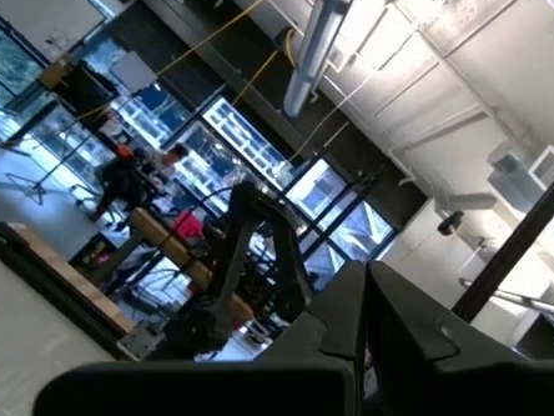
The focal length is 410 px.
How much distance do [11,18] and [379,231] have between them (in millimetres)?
3292

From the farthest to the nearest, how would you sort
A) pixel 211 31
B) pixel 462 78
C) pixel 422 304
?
pixel 211 31
pixel 462 78
pixel 422 304

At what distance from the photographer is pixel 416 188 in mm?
3979

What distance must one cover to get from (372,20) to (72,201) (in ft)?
7.800

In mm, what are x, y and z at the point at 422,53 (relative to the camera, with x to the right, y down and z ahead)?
(968, -1030, 2583)

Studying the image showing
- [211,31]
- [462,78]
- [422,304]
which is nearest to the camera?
[422,304]

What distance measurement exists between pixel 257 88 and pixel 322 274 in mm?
1769

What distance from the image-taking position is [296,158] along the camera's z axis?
3717 mm

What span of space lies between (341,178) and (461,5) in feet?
6.396

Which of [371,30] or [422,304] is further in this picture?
[371,30]

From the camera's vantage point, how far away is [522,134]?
2441 millimetres

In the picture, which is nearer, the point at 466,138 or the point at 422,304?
the point at 422,304

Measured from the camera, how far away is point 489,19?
200.3cm

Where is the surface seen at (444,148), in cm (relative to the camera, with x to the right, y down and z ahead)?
(141.7, -50.6, 326.1)

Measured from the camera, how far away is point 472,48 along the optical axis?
226.3cm

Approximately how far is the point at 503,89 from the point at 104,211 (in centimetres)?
272.3

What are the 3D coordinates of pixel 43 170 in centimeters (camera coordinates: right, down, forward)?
(-157.0, -25.4, 293.8)

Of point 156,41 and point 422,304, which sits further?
point 156,41

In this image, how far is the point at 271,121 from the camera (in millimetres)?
3651

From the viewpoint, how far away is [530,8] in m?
1.800

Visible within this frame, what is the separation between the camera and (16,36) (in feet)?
9.585

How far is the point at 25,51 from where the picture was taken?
2931mm

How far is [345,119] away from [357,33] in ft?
3.557
